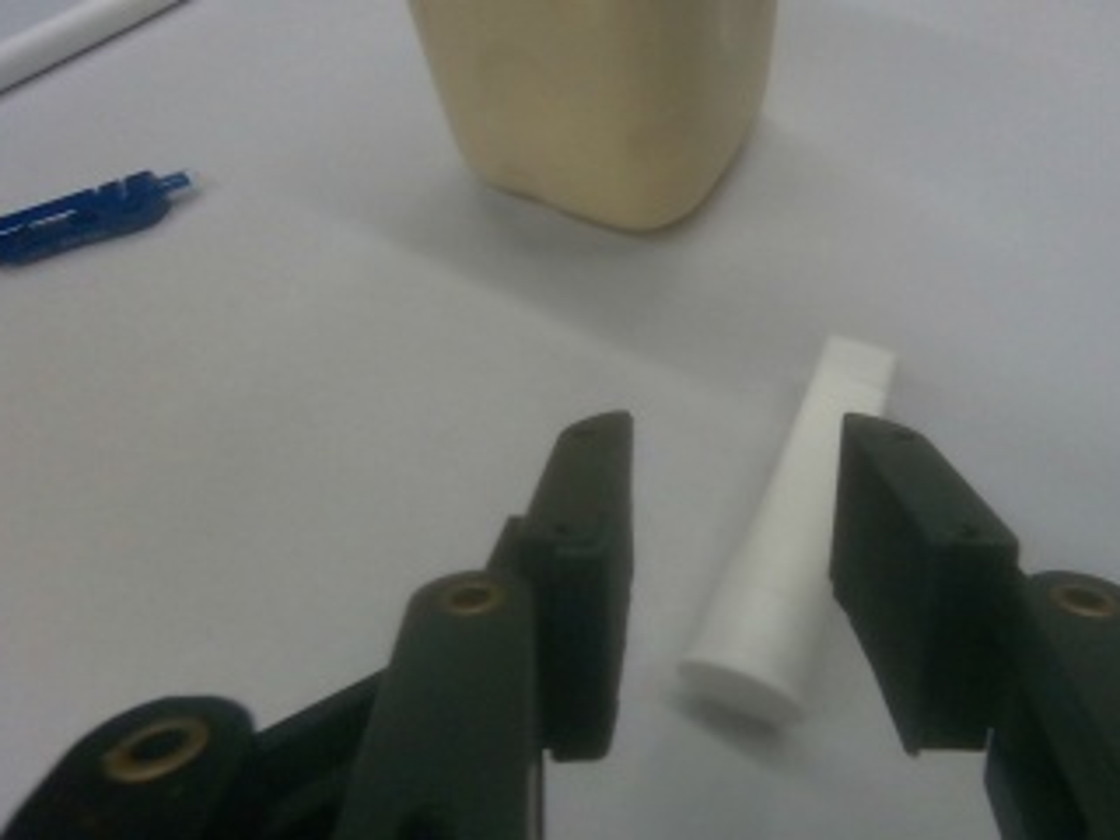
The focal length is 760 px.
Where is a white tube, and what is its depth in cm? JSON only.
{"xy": [747, 663], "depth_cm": 14.1}
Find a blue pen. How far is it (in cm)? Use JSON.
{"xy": [99, 215], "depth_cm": 23.1}
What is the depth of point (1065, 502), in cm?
18.7
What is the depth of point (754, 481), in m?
0.191
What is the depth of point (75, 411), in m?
0.203
